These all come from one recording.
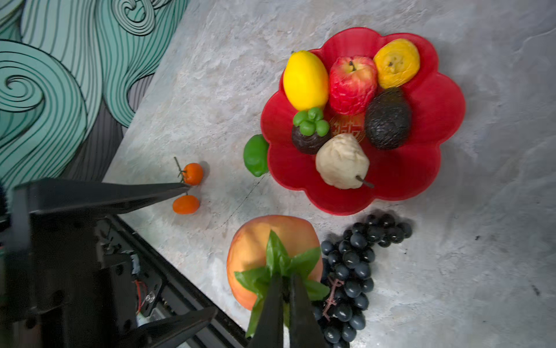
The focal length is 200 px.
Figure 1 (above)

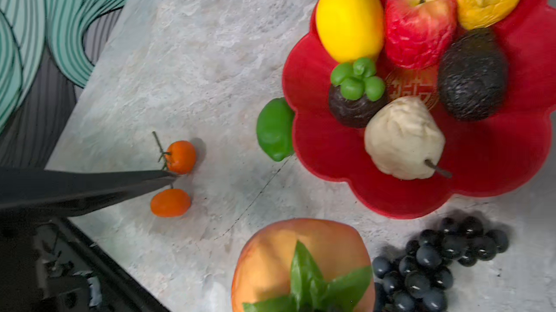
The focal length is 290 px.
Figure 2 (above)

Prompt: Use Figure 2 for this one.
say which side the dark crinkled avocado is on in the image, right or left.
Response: Right.

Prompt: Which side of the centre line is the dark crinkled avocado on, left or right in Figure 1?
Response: Right.

